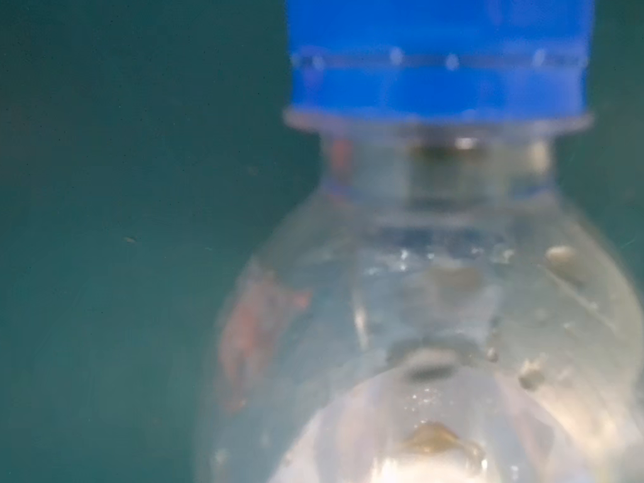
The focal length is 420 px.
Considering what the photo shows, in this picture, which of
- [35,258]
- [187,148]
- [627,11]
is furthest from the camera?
[35,258]

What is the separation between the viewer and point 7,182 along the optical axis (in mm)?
178

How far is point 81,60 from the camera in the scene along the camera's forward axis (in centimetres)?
16.1

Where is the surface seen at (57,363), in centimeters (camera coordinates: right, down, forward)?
(-9.6, 4.3, 18.9)

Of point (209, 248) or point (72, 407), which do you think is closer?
point (209, 248)

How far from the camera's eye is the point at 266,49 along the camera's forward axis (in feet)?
0.472

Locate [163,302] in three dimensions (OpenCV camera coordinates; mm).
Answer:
(-55, 21, 173)

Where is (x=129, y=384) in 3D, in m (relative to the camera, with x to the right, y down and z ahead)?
(-0.069, 0.051, 0.184)

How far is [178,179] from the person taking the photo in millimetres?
161

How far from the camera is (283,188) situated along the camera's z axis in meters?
0.152

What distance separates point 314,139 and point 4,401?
156mm

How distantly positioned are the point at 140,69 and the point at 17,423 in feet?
0.456

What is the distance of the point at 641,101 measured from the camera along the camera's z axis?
0.113 m

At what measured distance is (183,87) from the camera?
154 mm

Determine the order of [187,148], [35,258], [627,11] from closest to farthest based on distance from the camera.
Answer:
[627,11] → [187,148] → [35,258]

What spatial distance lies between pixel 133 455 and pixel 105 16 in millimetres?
150

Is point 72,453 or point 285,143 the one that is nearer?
point 285,143

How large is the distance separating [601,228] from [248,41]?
0.424 ft

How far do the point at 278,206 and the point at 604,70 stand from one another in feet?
0.375

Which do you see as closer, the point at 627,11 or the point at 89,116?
the point at 627,11

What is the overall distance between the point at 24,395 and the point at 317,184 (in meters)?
0.140

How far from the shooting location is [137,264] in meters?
0.172

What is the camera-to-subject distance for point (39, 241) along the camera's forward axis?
18.0cm
